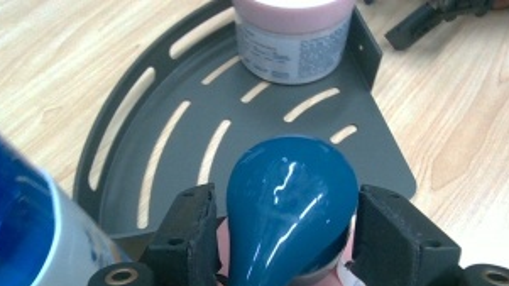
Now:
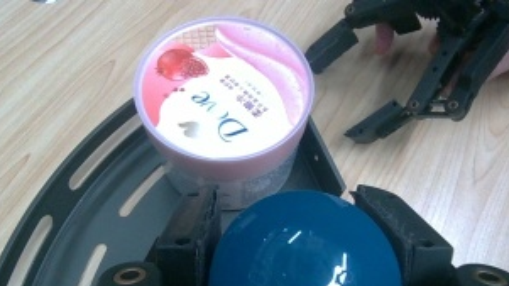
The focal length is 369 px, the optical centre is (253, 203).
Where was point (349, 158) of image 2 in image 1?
[389, 59]
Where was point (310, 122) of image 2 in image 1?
[358, 13]
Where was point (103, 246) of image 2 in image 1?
[188, 101]
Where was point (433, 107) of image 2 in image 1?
[460, 4]
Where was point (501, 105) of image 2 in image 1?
out of view
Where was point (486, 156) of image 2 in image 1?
out of view
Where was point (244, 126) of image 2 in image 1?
out of view
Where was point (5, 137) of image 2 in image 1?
[123, 34]
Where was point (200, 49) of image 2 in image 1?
out of view
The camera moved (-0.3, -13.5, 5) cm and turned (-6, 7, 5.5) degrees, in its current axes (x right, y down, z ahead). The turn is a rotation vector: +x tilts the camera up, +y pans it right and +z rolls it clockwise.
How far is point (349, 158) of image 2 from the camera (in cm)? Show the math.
Match in image 1: (389, 59)
Lens distortion: small
With the camera's turn undone = (389, 59) rotated by (6, -7, -5.5) degrees = (329, 8)
Shift in y = 8 - 158 = -150 px
Pixels from centre = 8 - 203 = -195 px
Depth = (focal length * move down - pixels from centre * move ahead) / shift = (369 * (-13.5) - (-195) * 5) / (-150) = (-4981.5 - (-975)) / (-150) = -4006.5 / (-150) = 26.7 cm
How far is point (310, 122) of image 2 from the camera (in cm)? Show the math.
Match in image 1: (358, 13)
Lens distortion: small
With the camera's turn undone = (358, 13) rotated by (6, -7, -5.5) degrees = (295, -41)
Shift in y = -41 - 122 = -163 px
Pixels from centre = -41 - 203 = -244 px
Depth = (focal length * move down - pixels from centre * move ahead) / shift = (369 * (-13.5) - (-244) * 5) / (-163) = (-4981.5 - (-1220)) / (-163) = -3761.5 / (-163) = 23.1 cm
